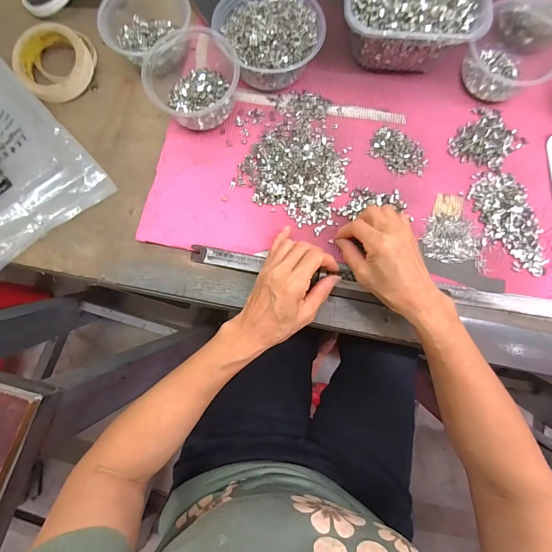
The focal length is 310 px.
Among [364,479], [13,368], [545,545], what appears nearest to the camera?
[545,545]

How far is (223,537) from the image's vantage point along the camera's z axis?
0.802 ft

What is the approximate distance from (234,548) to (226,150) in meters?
0.415

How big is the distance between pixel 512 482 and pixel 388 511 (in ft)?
0.726

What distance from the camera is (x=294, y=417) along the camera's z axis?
543 millimetres

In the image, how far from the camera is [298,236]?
0.393 meters

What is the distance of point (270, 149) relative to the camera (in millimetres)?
407

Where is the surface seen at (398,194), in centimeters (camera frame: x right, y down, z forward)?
(15.8, -10.5, 39.9)

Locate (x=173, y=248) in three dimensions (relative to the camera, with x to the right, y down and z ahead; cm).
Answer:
(-13.0, -3.5, 39.3)

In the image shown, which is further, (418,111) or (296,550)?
(418,111)

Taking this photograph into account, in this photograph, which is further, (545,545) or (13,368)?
(13,368)

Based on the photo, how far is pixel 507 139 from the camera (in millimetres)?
417

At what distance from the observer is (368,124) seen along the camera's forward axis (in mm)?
422

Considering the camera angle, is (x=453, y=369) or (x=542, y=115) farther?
(x=542, y=115)

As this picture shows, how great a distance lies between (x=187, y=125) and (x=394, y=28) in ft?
0.895

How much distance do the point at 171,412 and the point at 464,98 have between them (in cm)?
54.4

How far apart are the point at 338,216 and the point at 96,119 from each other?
354 mm

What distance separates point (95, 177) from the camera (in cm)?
40.9

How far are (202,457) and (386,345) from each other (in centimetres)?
33.0

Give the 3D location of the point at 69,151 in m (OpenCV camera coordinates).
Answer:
(-0.274, -0.165, 0.411)

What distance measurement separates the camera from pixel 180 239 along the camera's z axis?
0.389 meters

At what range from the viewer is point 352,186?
40.3cm

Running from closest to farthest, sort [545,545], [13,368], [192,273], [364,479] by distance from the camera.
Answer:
1. [545,545]
2. [192,273]
3. [364,479]
4. [13,368]
